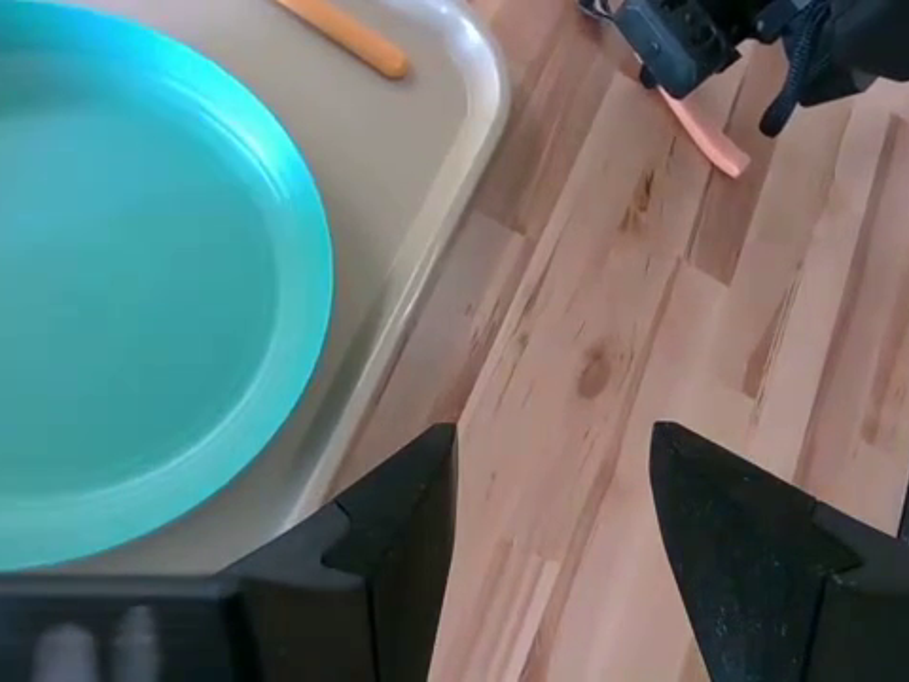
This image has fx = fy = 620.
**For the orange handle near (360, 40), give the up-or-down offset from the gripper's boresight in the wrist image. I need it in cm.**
10.1 centimeters up

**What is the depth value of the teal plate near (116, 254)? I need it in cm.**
about 29.9 centimeters

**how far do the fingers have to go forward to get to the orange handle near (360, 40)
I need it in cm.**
about 29.5 centimeters

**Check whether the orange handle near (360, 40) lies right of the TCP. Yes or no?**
no

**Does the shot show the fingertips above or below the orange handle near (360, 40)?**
below

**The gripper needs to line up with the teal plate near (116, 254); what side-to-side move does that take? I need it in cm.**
20.2 centimeters left

